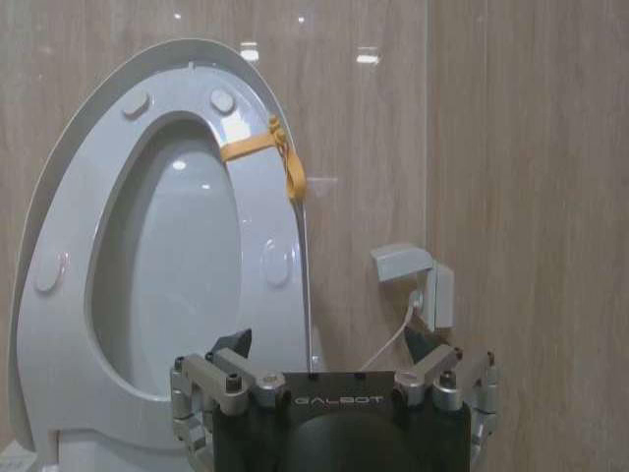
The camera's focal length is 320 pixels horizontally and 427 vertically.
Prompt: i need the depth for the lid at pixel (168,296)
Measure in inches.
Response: Roughly 18.8 in from the viewpoint.

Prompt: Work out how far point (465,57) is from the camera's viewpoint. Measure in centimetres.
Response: 60.3 cm or so.

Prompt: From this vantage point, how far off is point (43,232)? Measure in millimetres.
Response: It's roughly 425 mm from the lens.

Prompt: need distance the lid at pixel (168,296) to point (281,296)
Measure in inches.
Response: Approximately 7.7 in.

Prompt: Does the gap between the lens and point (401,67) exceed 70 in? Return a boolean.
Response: False

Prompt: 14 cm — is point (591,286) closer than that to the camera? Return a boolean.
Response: False

